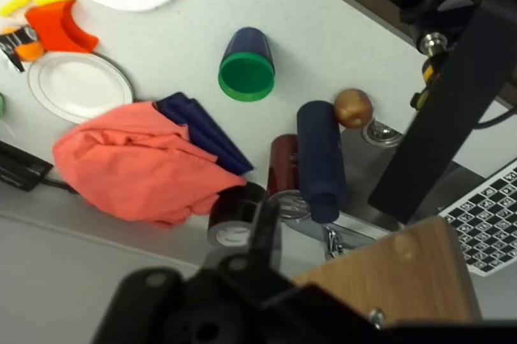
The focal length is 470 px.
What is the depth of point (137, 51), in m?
0.723
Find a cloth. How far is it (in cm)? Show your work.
Position in the image: (142, 174)
Endpoints: (89, 121), (191, 213)
Size in the image = sqrt((191 - 89)**2 + (213 - 121)**2) = 137 px
Real size ~ 27.3 cm
Depth = focal length * real size / size in the image = 470 * 27.3 / 137 = 93.7 cm
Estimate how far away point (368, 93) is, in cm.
80.6
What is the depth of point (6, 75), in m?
0.741
